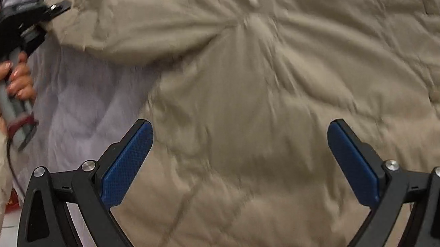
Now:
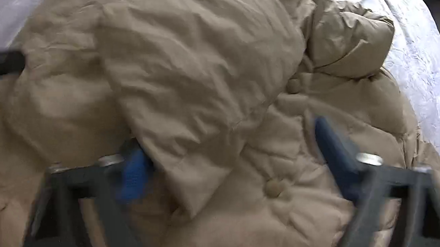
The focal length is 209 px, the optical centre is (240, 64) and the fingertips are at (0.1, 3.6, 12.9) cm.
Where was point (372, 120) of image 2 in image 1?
out of view
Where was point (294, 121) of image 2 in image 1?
[437, 37]
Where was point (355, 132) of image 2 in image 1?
out of view
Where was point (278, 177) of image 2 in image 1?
[436, 84]
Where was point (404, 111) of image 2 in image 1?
out of view
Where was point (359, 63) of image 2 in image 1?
out of view
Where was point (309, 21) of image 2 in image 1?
out of view
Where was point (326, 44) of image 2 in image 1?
out of view
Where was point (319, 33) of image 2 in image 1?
out of view
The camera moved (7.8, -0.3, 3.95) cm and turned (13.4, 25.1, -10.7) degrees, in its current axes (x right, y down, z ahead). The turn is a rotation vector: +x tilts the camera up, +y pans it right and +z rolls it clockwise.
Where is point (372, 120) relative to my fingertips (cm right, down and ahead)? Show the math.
In image 1: out of view, so can't triangulate
Estimated depth: about 20.4 cm
Right of the camera: about 15.5 cm
Down from the camera: about 6.6 cm
Offset = (right, down, depth) - fingertips = (15.5, 6.6, 20.4) - (0.1, 3.6, 12.9) = (15.4, 3.0, 7.5) cm
Between the fingers? no
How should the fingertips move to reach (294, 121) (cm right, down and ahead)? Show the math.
In image 1: (437, 37)
Lens distortion: too large to triangulate
Estimated depth: about 17.8 cm
Right of the camera: about 4.9 cm
Down from the camera: about 5.1 cm
Offset = (right, down, depth) - fingertips = (4.9, 5.1, 17.8) - (0.1, 3.6, 12.9) = (4.8, 1.5, 4.9) cm
Between the fingers? no
